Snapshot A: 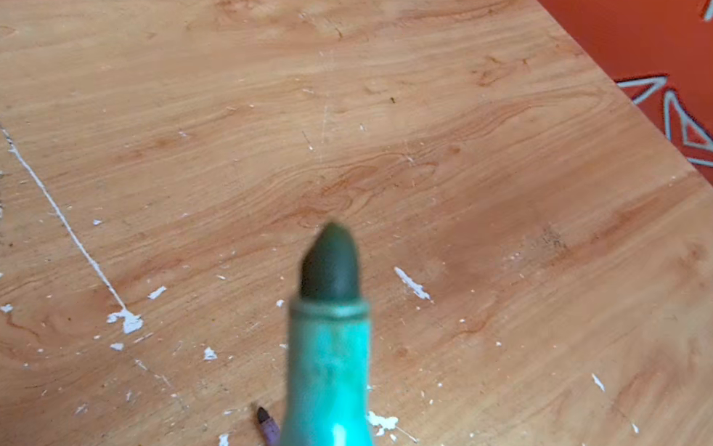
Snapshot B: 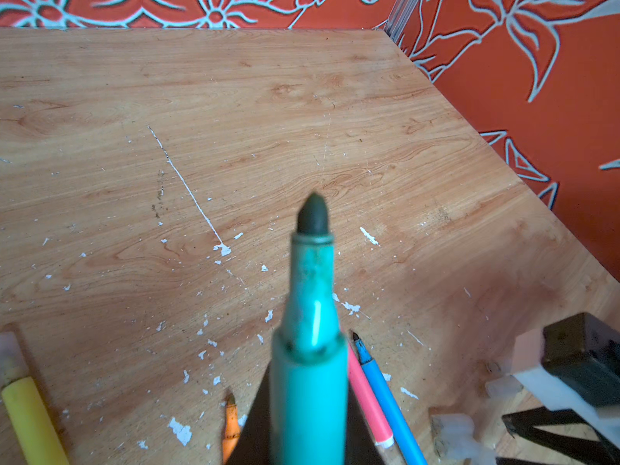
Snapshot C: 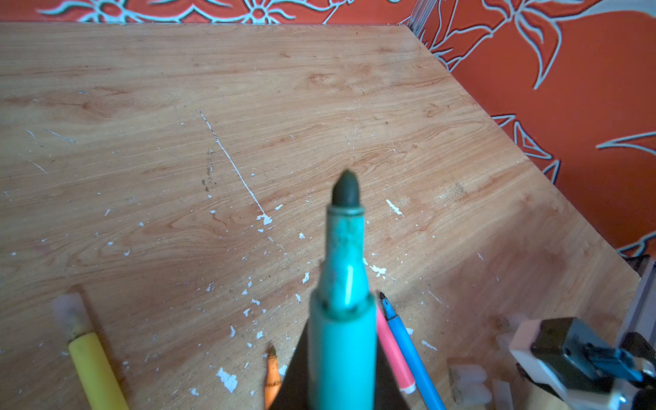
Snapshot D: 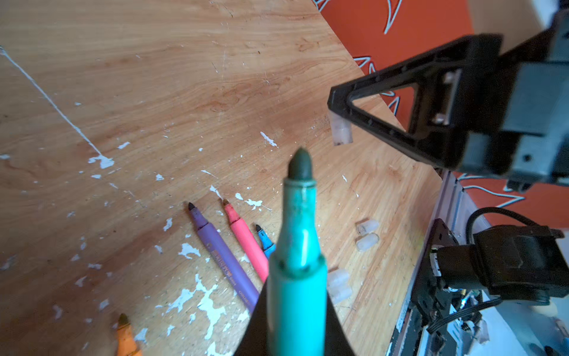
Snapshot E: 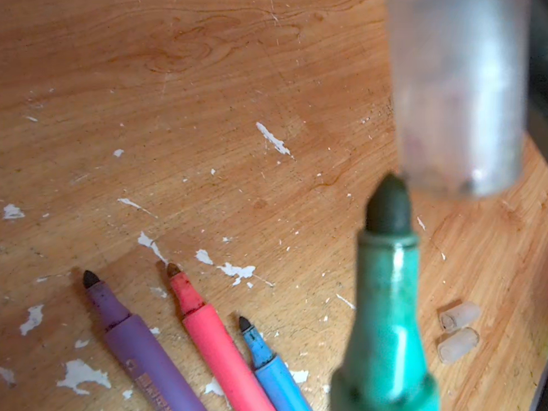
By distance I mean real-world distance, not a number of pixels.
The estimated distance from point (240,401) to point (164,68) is 18.4 cm.
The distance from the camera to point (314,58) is 31.2 cm.
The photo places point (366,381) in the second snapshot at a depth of 24.0 cm.
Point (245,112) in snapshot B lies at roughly 36.1 cm from the camera.
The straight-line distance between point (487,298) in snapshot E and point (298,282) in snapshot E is 19.1 cm.
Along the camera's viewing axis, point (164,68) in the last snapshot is 25.2 cm out.
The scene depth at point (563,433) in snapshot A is 30.4 cm.
